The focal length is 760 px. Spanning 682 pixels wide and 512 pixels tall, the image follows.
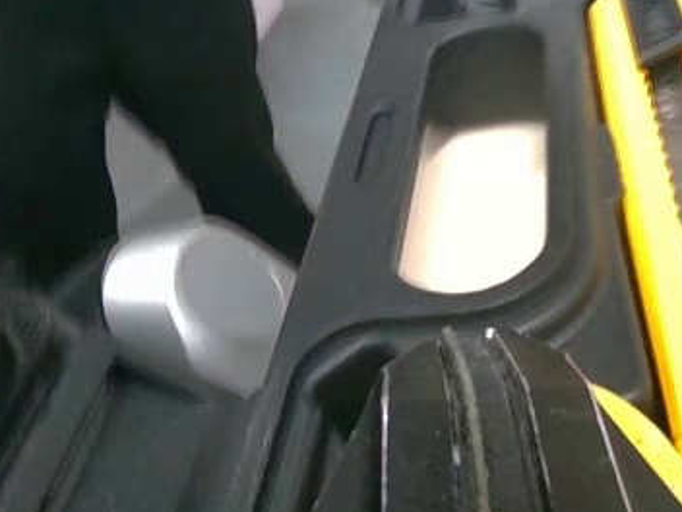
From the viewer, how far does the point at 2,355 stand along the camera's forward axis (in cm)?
27.6

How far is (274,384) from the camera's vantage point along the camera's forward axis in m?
0.111

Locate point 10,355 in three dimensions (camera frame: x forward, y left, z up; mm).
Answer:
(280, 115, -36)

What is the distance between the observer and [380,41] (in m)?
0.181

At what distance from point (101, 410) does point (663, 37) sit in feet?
0.614

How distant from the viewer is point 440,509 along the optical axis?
0.062 m

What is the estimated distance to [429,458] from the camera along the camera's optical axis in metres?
0.067

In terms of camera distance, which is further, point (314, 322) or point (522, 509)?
point (314, 322)

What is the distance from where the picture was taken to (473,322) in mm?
113

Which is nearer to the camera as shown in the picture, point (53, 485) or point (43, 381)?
point (53, 485)

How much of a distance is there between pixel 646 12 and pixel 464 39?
4.1 centimetres

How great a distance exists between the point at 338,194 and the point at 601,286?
0.053 m

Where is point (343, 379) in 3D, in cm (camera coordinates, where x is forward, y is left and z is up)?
(11.7, 0.0, -1.9)

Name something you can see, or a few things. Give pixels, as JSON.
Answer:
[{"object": "roll", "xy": [659, 460]}]

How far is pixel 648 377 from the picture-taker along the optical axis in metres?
0.102

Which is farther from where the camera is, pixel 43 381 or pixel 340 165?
pixel 43 381

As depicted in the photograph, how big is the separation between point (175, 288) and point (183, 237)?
0.103 feet

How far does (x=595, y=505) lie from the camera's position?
2.39 inches
